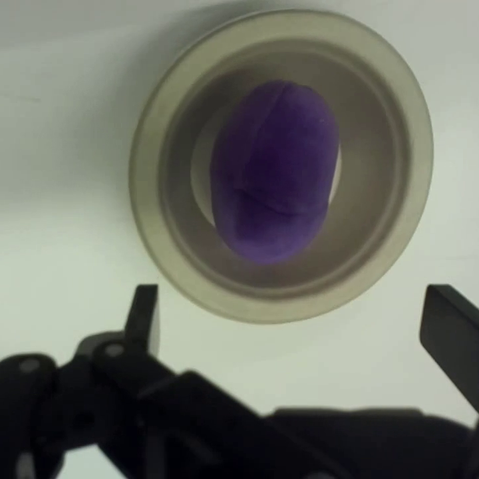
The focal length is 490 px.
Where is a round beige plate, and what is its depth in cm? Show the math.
Location: (313, 48)
Edges: (130, 166), (431, 166)
Apparent span = 431 - 130 = 301 px
Actual span: about 16.0 cm
Distance from the camera = focal length * actual span / apparent span = 490 * 16.0 / 301 = 26.0 cm
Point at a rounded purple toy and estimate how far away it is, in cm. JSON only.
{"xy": [274, 155], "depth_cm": 20.0}
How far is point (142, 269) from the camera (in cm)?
28.5
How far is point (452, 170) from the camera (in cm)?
29.7
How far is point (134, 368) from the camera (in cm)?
10.9
